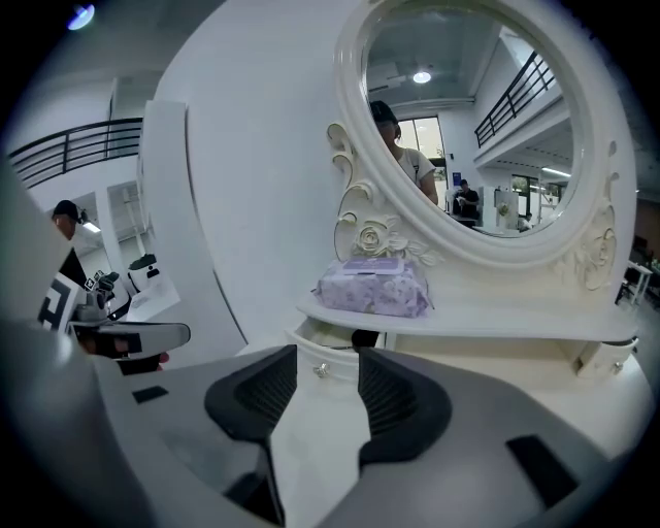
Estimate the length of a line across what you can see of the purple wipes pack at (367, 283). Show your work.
Actual size ≈ 15.0 cm
Edges: (320, 278), (426, 290)
Size in pixels = √((426 − 320)² + (290 − 278)²) = 107 px
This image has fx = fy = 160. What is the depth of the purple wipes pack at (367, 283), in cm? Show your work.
Depth = focal length × actual size / size in pixels = 160 × 15.0 / 107 = 22.4 cm
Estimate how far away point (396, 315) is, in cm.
20.7
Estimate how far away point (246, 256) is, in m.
0.581
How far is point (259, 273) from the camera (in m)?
0.579
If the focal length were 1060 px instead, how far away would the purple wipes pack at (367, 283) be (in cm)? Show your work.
Depth = focal length × actual size / size in pixels = 1060 × 15.0 / 107 = 148.6 cm
